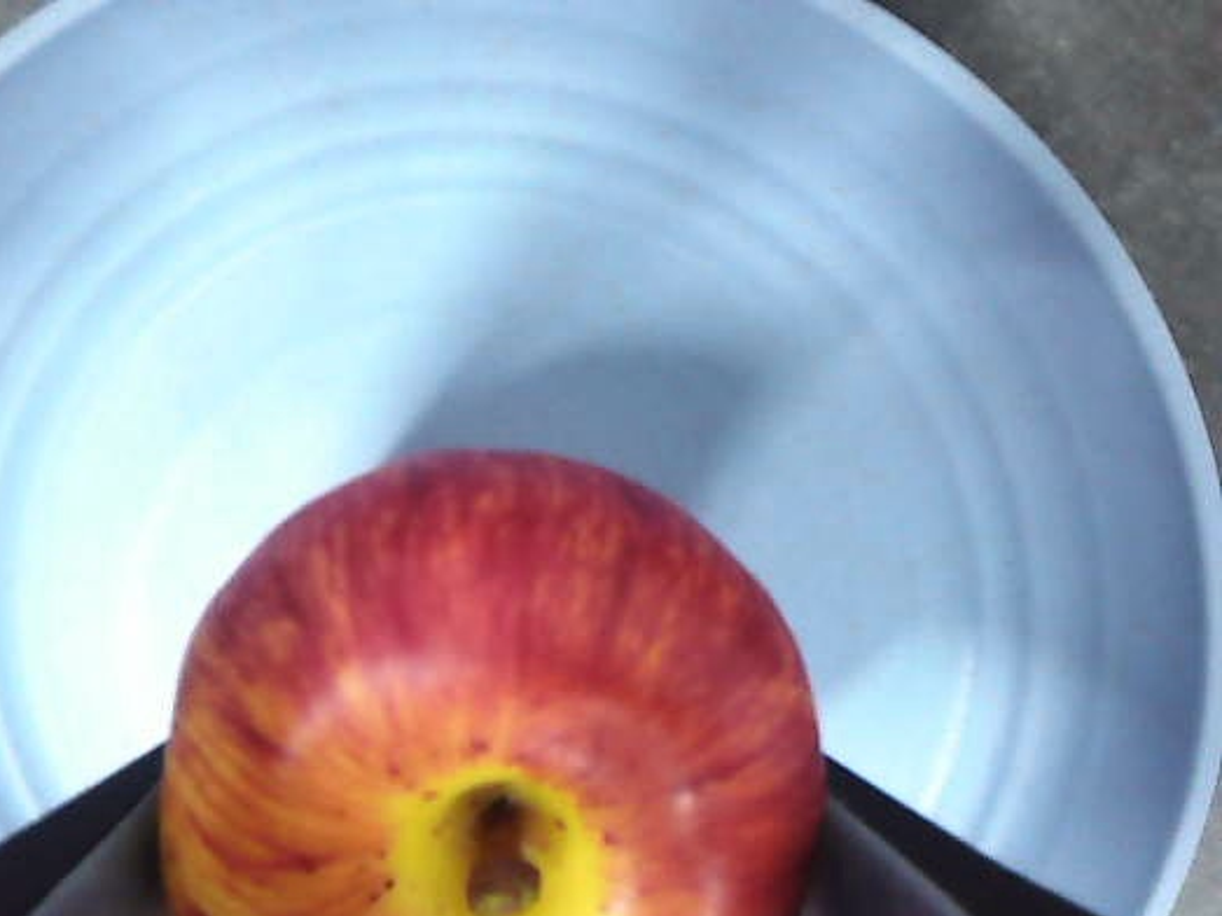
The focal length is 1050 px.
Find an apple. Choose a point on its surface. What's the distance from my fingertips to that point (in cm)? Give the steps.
Where the fingertips would meet: pixel (491, 760), depth ≈ 13.4 cm
Apple: pixel (498, 776), depth ≈ 9.2 cm
Ahead = object depth - fingertip depth = 9.2 - 13.4 = -4.2 cm
Right of the fingertips ≈ 0.1 cm
Down from the fingertips ≈ -0.7 cm
Distance = √(ahead² + right² + down²) = √((-4.2)² + 0.1² + (-0.7)²) = 4.3 cm
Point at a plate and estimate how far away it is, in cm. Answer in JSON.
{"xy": [197, 258], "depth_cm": 15.8}
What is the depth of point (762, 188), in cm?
14.8
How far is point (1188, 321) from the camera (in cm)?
14.9
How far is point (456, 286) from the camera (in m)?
0.156
